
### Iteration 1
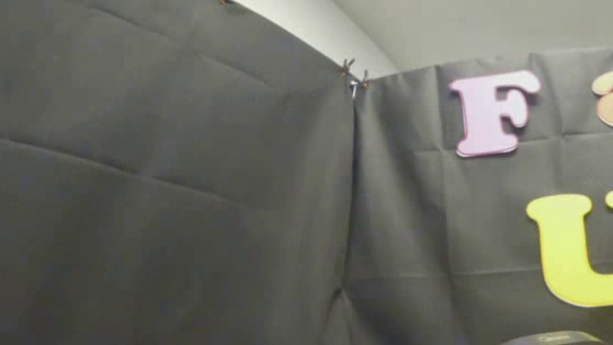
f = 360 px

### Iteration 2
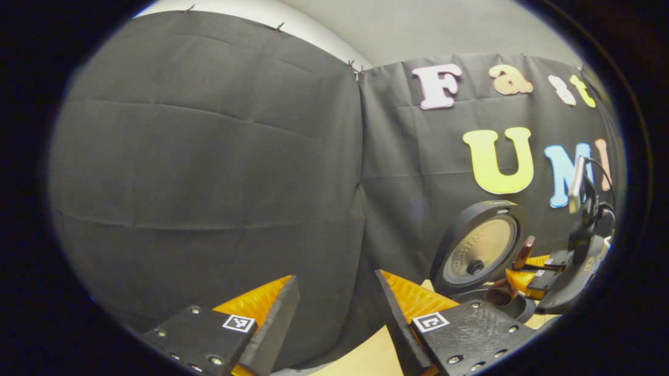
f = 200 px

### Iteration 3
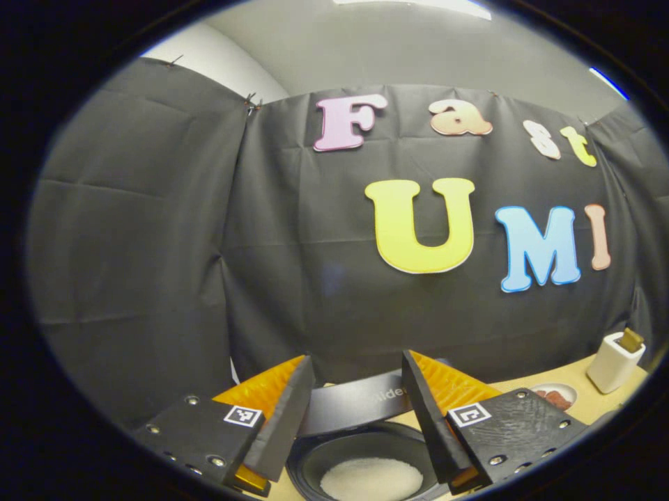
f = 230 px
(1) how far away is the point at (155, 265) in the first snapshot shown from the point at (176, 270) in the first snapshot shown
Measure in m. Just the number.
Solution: 0.047
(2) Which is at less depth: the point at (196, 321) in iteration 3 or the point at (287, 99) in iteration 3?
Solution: point at (196, 321) in iteration 3

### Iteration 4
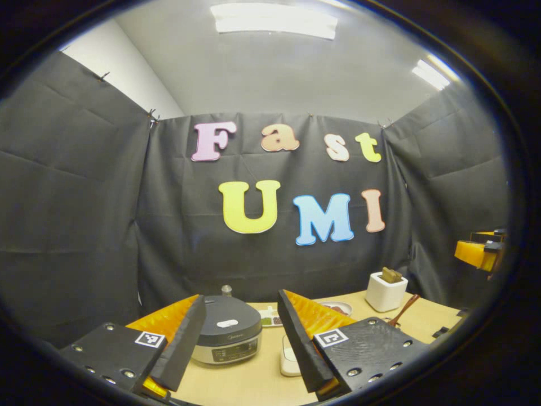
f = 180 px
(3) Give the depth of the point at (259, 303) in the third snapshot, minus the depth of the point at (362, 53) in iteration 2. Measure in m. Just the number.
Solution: -1.722
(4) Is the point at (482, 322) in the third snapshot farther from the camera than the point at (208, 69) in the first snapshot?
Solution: No
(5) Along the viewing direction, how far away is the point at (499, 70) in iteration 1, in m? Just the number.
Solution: 1.048
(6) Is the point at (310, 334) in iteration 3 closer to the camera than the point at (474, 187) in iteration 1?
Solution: Yes
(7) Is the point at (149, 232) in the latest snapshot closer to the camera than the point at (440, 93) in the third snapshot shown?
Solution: No
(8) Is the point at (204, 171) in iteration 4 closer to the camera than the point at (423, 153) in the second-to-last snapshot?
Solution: No
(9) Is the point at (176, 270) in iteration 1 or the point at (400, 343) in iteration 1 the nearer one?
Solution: point at (176, 270) in iteration 1
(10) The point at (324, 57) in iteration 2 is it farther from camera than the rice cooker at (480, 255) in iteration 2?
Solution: Yes
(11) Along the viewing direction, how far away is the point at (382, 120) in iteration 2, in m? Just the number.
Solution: 1.013
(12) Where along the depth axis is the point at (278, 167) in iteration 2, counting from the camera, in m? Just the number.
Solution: 0.650
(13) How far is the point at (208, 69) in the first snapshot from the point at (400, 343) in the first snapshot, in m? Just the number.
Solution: 0.976
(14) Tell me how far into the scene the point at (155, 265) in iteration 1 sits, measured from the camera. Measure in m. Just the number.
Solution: 0.608
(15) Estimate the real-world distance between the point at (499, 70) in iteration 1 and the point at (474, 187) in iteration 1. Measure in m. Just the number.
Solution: 0.524
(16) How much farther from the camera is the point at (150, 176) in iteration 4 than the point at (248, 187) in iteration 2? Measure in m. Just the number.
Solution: 0.424
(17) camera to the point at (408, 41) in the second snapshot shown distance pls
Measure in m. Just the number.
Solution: 1.823
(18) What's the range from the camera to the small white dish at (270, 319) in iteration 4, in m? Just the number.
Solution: 0.612
